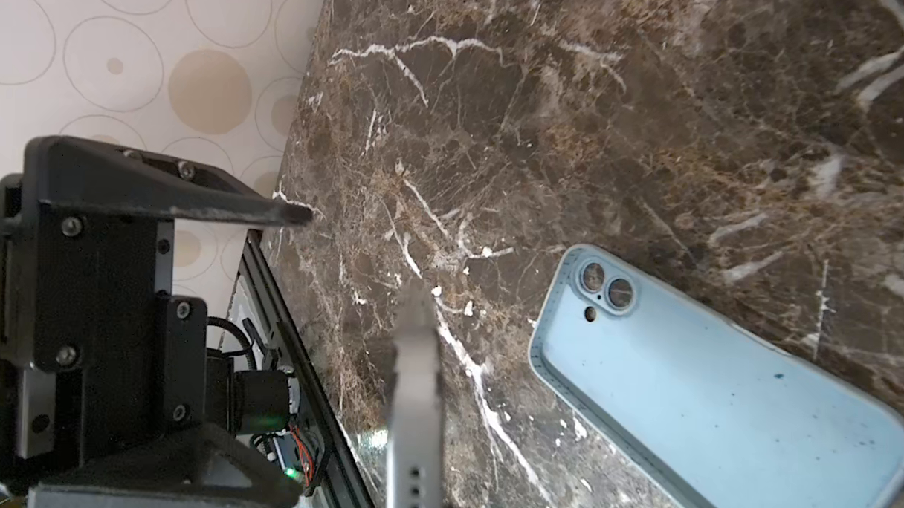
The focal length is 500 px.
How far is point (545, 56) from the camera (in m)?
0.308
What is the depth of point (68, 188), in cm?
15.0
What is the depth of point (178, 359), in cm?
19.9
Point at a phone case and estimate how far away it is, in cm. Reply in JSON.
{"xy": [785, 457], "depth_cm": 18.6}
